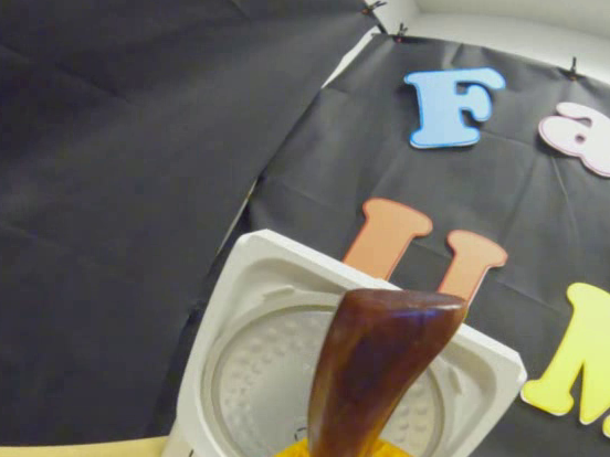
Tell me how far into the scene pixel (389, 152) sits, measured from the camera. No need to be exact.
about 78 cm
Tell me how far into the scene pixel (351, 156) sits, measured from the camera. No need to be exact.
about 79 cm
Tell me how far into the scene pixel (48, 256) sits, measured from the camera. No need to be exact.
about 52 cm
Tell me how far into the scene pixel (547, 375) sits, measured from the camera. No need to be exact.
about 46 cm
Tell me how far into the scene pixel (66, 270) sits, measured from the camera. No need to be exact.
about 55 cm
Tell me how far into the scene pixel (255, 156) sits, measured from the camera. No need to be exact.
about 78 cm
